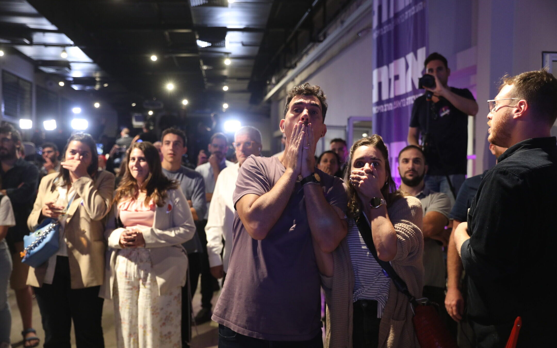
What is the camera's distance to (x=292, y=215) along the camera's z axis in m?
1.54

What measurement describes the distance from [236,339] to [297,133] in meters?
0.81

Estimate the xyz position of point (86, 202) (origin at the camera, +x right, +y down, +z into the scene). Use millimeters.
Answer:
(-1333, 200, 2785)

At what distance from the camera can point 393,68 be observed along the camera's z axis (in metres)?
3.63

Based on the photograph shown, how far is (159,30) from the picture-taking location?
8.75m

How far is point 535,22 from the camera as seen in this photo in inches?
118

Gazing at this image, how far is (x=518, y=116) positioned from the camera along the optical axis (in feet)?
4.66

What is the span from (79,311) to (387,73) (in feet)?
10.5

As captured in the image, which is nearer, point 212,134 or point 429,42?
point 429,42

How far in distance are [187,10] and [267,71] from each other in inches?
209

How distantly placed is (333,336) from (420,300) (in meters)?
0.41

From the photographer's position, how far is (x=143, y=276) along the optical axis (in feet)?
8.72

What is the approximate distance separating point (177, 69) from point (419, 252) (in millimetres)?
12396

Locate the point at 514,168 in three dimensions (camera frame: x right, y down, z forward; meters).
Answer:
(0.78, -0.02, 1.32)

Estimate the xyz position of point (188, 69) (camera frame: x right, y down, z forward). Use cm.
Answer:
(-285, -332, 1270)

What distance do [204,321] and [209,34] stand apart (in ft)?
22.9

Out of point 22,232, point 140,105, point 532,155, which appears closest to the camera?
point 532,155

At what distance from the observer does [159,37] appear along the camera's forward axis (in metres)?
10.0

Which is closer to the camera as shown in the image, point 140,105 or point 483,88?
point 483,88

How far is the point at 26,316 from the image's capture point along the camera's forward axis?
11.8 ft

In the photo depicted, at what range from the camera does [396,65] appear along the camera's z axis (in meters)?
3.58

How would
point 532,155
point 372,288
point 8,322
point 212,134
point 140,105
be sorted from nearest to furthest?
point 532,155
point 372,288
point 8,322
point 212,134
point 140,105

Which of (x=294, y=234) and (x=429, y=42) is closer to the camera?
(x=294, y=234)
